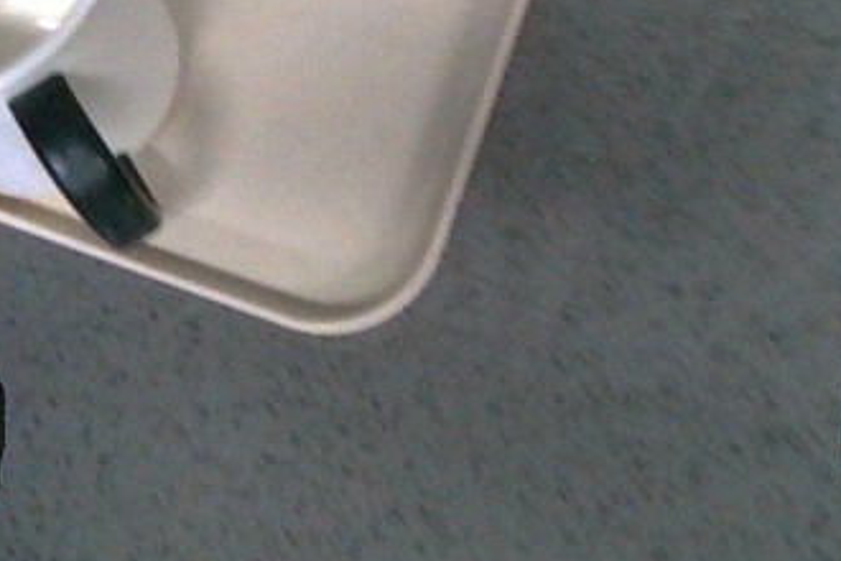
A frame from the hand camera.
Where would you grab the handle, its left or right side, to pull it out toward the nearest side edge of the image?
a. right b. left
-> b
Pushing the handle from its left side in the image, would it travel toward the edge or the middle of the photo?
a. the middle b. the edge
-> a
